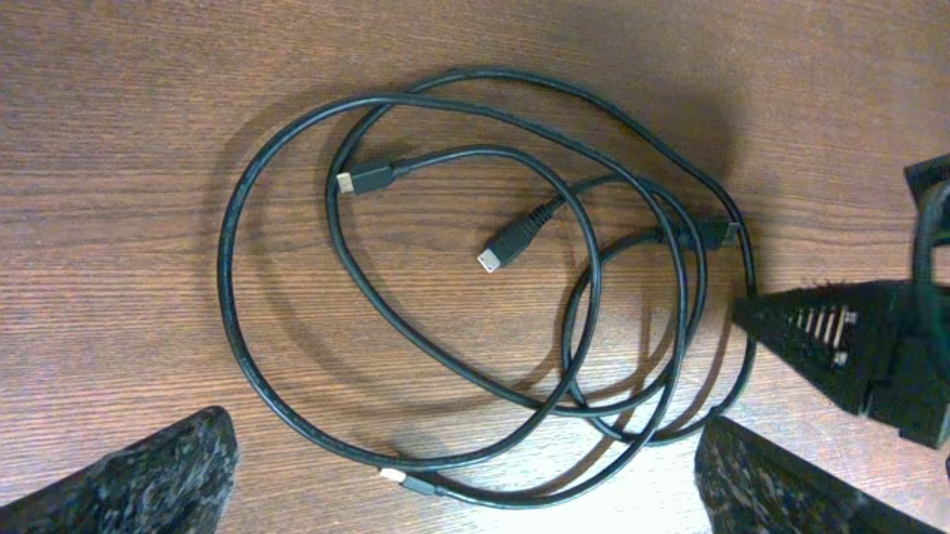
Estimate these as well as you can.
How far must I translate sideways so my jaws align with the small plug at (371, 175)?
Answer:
Looks like 5 cm left.
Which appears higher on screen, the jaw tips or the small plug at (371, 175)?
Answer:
In the camera image, the small plug at (371, 175) appears higher than the jaw tips.
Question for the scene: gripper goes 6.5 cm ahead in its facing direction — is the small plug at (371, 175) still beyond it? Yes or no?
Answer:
yes
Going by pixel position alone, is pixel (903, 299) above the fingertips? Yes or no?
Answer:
Yes.
